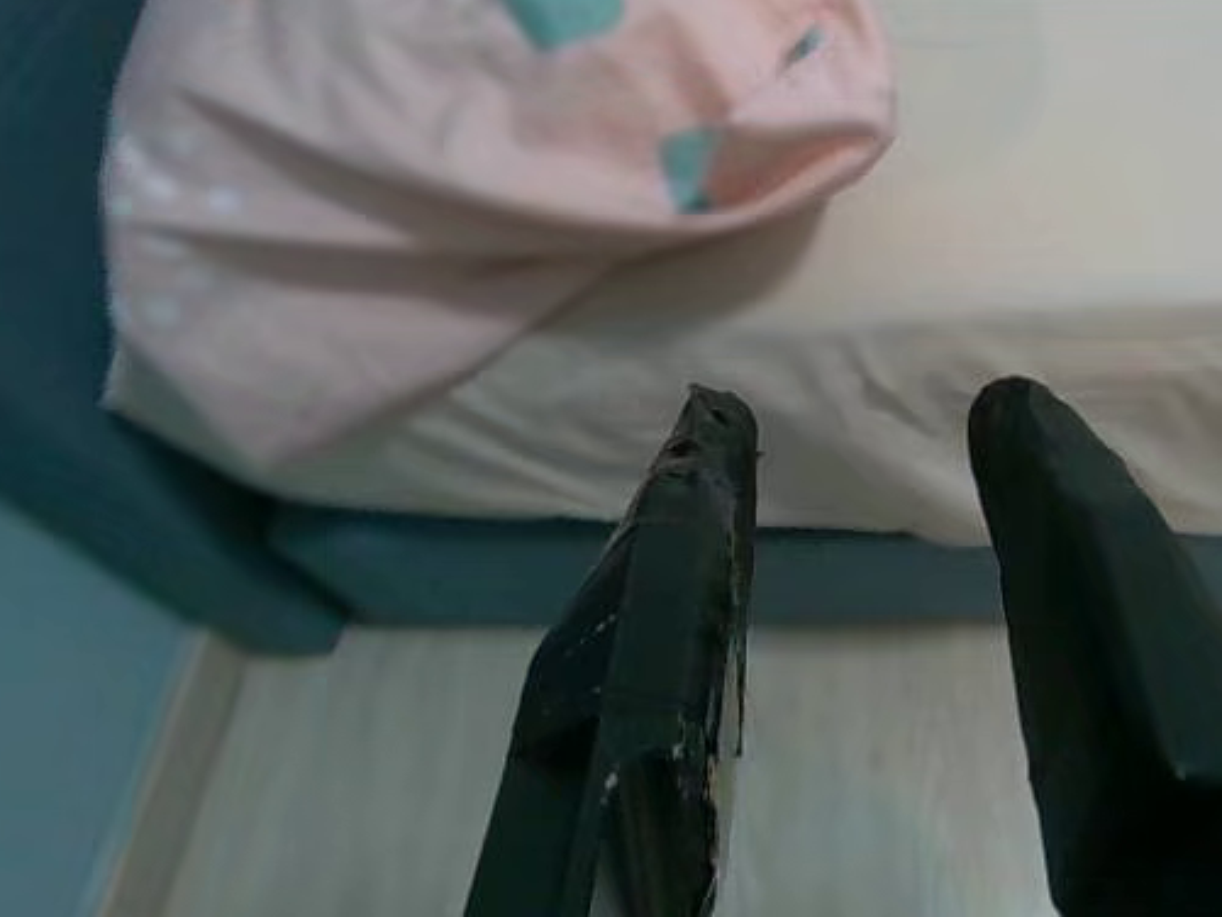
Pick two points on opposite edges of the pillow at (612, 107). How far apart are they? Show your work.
Physical size: about 34.9 cm
Opposite edges: (115, 107), (891, 107)
Size in the image = 891 - 115 = 776 px
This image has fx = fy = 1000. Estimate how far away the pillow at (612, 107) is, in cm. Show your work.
Depth = focal length * physical size / size in the image = 1000 * 34.9 / 776 = 45.0 cm
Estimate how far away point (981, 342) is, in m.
0.491
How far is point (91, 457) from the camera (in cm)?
53.7
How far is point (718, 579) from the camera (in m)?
0.075
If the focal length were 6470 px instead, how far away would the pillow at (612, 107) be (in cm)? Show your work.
Depth = focal length * physical size / size in the image = 6470 * 34.9 / 776 = 291.0 cm
